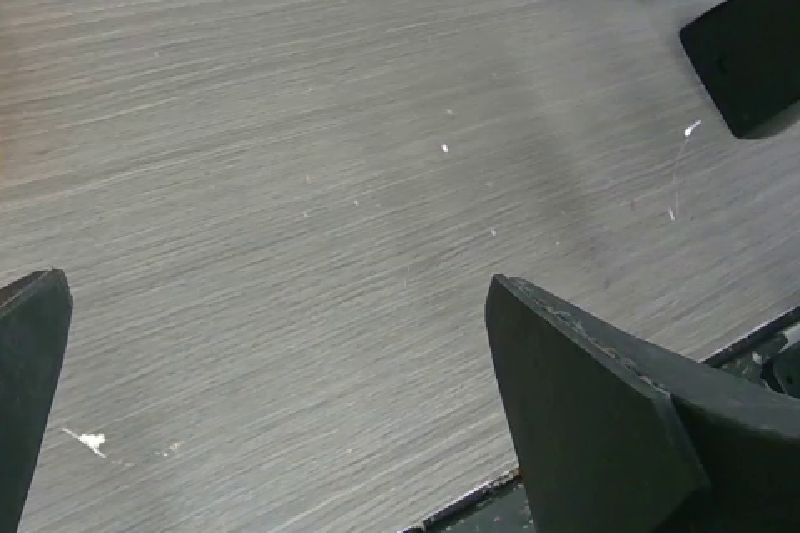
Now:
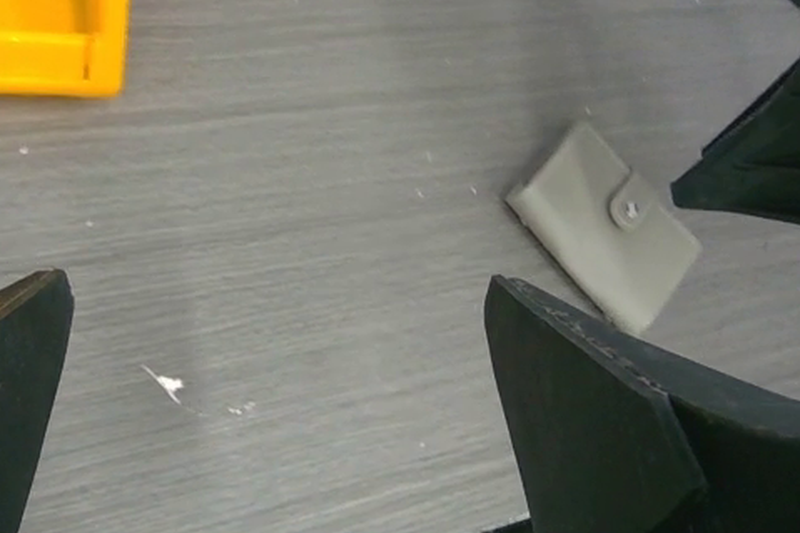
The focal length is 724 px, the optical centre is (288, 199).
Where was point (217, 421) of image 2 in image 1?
[146, 468]
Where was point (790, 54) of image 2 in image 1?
[621, 31]
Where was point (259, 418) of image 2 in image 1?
[187, 456]
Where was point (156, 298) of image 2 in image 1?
[65, 360]
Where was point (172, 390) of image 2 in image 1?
[96, 446]
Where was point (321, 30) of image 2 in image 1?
[186, 80]
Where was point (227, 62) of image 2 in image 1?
[100, 124]
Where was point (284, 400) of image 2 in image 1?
[208, 434]
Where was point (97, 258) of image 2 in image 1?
hidden
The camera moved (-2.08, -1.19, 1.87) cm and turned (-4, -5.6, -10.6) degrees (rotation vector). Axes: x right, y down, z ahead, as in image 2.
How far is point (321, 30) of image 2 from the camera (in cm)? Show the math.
Same point in image 1: (186, 80)
Lens distortion: small
With the camera's turn undone = (186, 80) rotated by (4, 5.6, 10.6) degrees = (284, 18)
Shift in x = 284 - 321 = -37 px
Pixels from centre = 284 - 288 = -4 px
Depth = (focal length * move right - pixels from centre * move ahead) / shift = (724 * (-2.08) - (-4) * 1.87) / (-37) = (-1505.92 - (-7.48)) / (-37) = -1498.44 / (-37) = 40.5 cm
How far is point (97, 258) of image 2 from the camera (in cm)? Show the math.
Same point in image 1: hidden, so can't triangulate
Estimated depth ~ 33.3 cm
